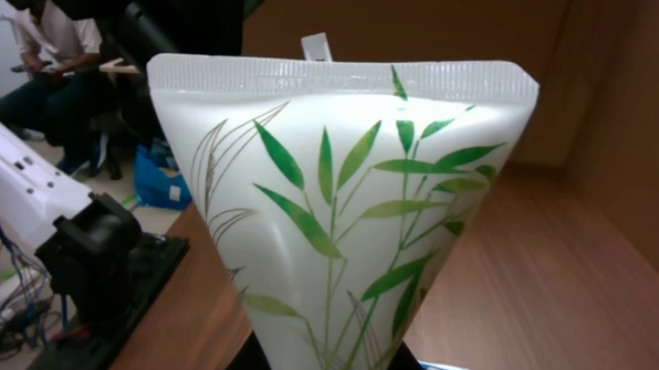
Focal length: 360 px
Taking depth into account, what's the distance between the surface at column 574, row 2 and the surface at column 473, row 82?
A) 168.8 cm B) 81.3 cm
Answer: B
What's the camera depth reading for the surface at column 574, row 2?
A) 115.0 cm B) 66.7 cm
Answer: B
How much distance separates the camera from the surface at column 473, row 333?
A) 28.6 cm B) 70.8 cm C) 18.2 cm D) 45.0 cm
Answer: D
